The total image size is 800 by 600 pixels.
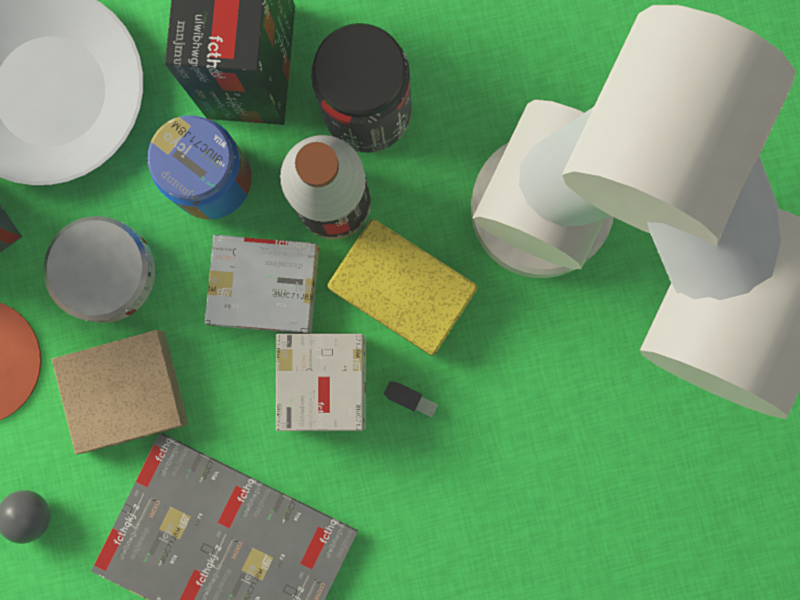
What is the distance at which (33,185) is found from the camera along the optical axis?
1033 millimetres

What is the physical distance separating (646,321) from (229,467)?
363 millimetres

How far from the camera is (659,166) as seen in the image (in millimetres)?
597

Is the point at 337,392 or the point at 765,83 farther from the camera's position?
the point at 337,392

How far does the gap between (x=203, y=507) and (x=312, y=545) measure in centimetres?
9.3

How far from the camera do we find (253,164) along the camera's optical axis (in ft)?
3.383

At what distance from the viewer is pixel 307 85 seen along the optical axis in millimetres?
1036

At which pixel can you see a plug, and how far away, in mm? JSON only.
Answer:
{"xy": [409, 398], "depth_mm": 999}

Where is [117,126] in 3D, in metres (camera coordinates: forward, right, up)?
(1.018, -0.233, 0.143)

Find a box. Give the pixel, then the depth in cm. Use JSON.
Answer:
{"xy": [262, 284], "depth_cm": 99.4}

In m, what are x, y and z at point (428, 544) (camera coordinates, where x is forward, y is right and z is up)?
(1.003, 0.023, -0.199)

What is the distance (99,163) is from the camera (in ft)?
3.309

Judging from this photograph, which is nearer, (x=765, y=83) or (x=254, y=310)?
(x=765, y=83)

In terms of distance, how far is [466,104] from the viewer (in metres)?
1.032

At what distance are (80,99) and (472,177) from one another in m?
0.335

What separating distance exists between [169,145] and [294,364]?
0.193 meters

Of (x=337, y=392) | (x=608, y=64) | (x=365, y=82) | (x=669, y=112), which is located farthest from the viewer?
(x=608, y=64)

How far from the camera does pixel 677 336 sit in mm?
659

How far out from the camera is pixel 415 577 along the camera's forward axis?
1001mm
